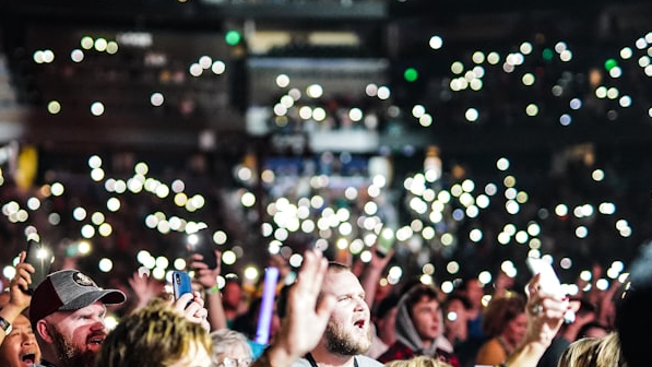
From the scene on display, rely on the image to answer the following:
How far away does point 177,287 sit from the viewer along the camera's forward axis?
384 cm

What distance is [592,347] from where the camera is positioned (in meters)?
3.82

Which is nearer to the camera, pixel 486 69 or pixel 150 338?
pixel 150 338

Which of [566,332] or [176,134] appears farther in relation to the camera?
[176,134]

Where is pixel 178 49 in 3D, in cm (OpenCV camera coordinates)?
(-448, -407, 3559)

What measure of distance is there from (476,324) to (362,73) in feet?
83.8

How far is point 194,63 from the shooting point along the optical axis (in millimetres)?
34645

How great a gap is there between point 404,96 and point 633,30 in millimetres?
6657

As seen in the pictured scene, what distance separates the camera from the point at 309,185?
102ft

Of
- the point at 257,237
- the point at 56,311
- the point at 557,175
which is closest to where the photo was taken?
the point at 56,311

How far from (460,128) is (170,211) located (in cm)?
1033

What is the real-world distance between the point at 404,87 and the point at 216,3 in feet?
20.4

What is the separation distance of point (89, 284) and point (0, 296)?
2063 millimetres

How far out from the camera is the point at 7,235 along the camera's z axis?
1852 centimetres

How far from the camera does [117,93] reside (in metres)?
32.5

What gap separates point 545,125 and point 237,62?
32.5ft

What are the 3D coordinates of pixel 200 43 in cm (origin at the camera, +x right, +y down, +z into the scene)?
(-384, -429, 3581)

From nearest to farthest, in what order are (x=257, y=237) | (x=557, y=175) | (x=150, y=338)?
(x=150, y=338) < (x=257, y=237) < (x=557, y=175)

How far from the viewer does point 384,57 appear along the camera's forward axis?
118 feet

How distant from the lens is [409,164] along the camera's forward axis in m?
34.6

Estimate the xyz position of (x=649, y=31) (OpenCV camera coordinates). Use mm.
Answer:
(8787, -4145, 32487)

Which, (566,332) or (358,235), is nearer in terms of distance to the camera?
(566,332)

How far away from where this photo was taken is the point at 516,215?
26.2m
